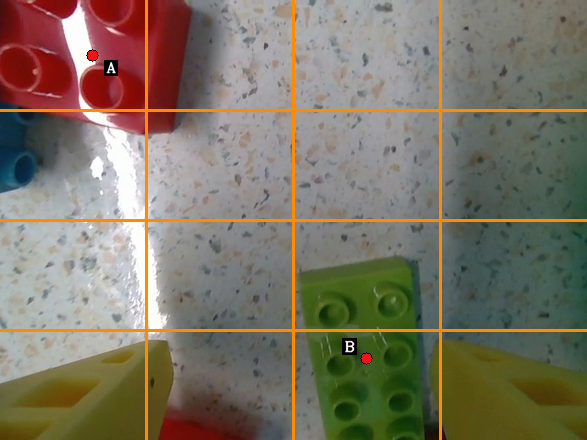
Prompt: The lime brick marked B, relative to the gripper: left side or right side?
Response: Right

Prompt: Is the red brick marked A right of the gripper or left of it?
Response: Left

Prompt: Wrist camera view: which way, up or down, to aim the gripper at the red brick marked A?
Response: Up

